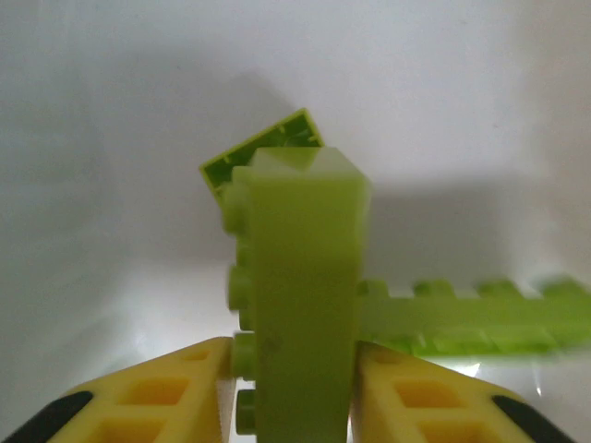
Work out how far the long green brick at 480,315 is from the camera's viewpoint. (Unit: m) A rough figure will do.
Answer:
Close to 0.08 m.
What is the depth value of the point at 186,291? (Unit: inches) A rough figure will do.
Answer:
5 in, roughly.
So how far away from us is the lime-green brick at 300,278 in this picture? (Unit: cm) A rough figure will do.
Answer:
Around 6 cm.
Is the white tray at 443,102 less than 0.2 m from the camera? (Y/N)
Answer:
Y.
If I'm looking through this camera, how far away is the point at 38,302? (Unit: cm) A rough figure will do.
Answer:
Close to 10 cm.
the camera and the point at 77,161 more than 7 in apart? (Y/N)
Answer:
N.
